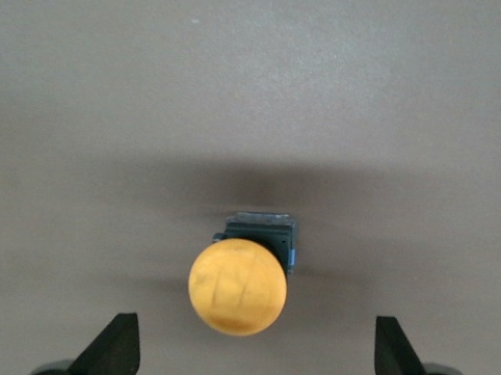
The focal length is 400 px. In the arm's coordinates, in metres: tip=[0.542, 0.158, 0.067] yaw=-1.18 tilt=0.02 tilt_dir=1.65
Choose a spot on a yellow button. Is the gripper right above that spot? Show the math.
Yellow button: at (238, 286)
Spot straight below the gripper: (260, 326)
Offset right in the picture ≈ -0.008 m
Offset up in the picture ≈ 0.021 m
Picture right, in the arm's axes = (cos(yaw), sin(yaw)) = (cos(-1.18), sin(-1.18)) = (0.381, -0.925)
Picture up, in the arm's axes = (-sin(yaw), cos(yaw)) = (0.925, 0.381)
Move = offset right × picture right + offset up × picture up = -0.008 × (0.381, -0.925) + 0.021 × (0.925, 0.381) = (0.016, 0.015) m
New position = tip + move = (0.542, 0.158) + (0.016, 0.015) = (0.558, 0.173) m
Distance to move = √(0.016² + 0.015²) = 0.022 m
Lined up (within 0.02 m)? 0.022 ≥ 0.02, so no
